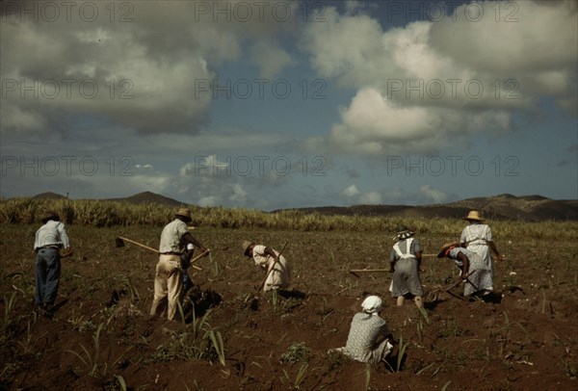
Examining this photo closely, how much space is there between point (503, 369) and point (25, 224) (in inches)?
975

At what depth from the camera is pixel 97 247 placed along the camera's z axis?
20750 mm

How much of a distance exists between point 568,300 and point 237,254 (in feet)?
33.7

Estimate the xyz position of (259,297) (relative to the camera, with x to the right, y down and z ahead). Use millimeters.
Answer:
(-539, 1864, 11188)

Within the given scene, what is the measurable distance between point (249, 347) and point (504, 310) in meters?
4.71

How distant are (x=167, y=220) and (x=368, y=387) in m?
23.3

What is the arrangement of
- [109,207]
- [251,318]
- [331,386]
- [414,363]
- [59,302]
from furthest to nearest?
[109,207] > [59,302] > [251,318] > [414,363] > [331,386]

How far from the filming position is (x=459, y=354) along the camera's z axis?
824 cm

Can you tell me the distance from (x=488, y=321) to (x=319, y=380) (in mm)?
4019

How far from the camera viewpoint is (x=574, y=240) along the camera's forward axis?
32.2 metres

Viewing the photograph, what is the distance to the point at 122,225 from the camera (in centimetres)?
2855

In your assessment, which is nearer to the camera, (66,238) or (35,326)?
(35,326)

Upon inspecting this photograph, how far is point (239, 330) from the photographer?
364 inches

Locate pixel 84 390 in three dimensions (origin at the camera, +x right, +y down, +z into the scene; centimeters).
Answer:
(-234, 223, 698)

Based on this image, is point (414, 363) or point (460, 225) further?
point (460, 225)

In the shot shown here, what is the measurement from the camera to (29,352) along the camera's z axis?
8.02 m

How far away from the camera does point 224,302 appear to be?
11133 mm

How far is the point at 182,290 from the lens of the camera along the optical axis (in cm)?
1082

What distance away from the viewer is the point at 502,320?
981 centimetres

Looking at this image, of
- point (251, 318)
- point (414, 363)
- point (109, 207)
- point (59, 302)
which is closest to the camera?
point (414, 363)

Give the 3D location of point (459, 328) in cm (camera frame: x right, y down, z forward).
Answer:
(262, 206, 941)

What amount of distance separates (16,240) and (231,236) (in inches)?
324

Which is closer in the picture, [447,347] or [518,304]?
[447,347]
